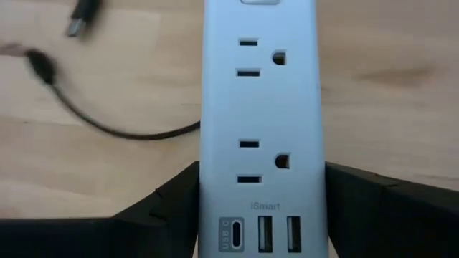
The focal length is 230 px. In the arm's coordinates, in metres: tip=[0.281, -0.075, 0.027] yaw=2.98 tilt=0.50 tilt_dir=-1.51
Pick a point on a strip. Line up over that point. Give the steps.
Strip: pixel (262, 122)
Going straight down, the gripper lands at: (252, 169)
Gap right in the image ≈ 0.004 m
Gap up in the image ≈ 0.018 m
Image right, in the arm's axes = (cos(yaw), sin(yaw)) = (cos(2.98), sin(2.98)) = (-0.987, 0.161)
Image up, in the arm's axes = (-sin(yaw), cos(yaw)) = (-0.161, -0.987)
Move = gap right × image right + gap up × image up = 0.004 × (-0.987, 0.161) + 0.018 × (-0.161, -0.987) = (-0.007, -0.017) m
Target = tip + move = (0.281, -0.075) + (-0.007, -0.017) = (0.274, -0.092) m
Length of the move = √((-0.007)² + (-0.017)²) = 0.018 m
Lined up before moving (within 0.02 m)? 0.018 < 0.02, so yes
